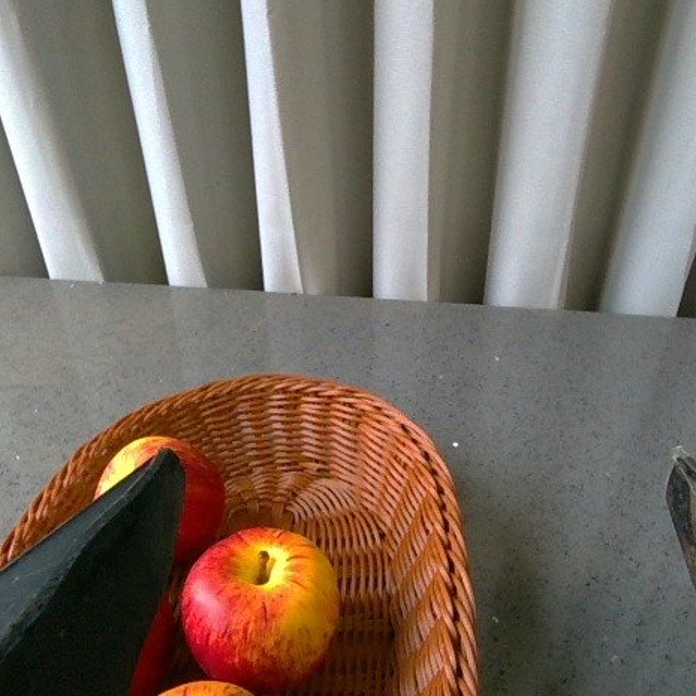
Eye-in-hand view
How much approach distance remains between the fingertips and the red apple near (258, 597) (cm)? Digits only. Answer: 9.3
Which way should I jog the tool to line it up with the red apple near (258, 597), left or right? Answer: left
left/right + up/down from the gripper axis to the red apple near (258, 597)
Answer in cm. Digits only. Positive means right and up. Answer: -5.5, -15.6
